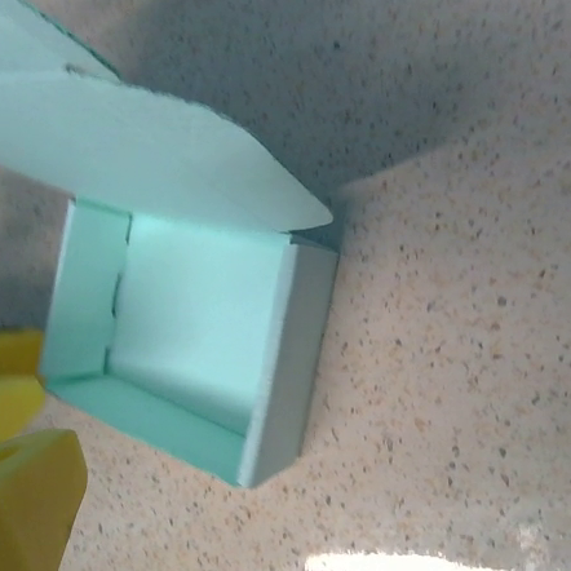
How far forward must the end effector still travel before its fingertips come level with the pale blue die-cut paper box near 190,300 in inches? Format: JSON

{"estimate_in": 6.8}

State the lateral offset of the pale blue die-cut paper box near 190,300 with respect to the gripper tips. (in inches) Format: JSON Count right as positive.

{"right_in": -3.0}

